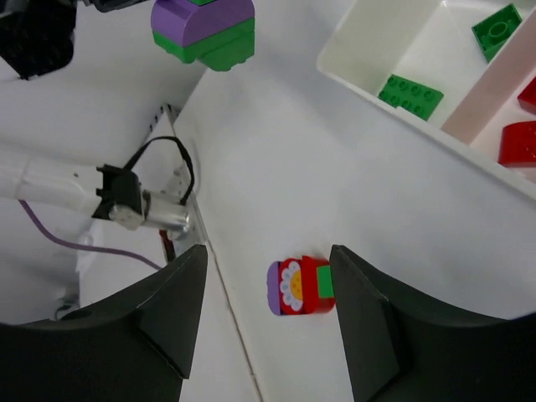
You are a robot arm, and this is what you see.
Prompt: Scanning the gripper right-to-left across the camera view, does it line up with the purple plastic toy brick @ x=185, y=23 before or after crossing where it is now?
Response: after

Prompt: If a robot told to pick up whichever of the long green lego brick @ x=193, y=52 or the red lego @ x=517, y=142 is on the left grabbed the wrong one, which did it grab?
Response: the red lego

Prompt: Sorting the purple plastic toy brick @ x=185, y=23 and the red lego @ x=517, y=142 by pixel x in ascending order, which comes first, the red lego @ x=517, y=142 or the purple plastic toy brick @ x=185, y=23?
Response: the purple plastic toy brick

